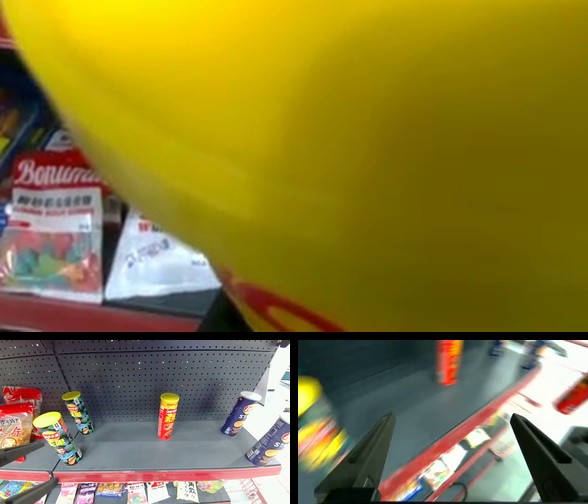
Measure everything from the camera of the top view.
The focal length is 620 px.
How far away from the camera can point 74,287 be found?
0.680 m

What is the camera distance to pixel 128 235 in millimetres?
691

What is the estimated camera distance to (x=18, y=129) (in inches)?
31.12

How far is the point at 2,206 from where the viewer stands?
74.4 centimetres

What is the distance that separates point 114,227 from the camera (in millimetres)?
704

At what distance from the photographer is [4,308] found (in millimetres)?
705

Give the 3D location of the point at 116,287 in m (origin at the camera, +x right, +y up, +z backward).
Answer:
(-0.179, -0.125, -0.673)

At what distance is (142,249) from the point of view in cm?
67.9

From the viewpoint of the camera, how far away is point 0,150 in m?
0.773

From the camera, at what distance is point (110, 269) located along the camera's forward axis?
688 mm
